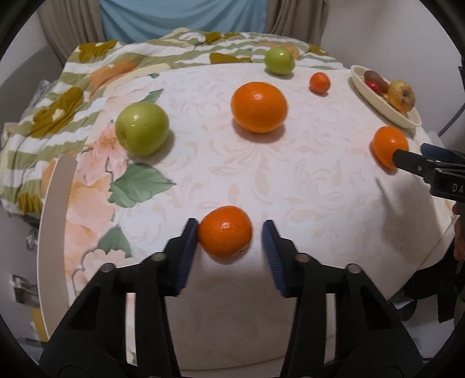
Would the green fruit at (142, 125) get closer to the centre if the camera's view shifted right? no
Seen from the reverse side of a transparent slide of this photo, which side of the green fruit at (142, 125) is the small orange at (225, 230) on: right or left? left
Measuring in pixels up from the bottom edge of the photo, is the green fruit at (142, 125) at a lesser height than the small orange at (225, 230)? no
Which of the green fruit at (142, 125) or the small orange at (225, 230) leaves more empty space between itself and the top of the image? the small orange
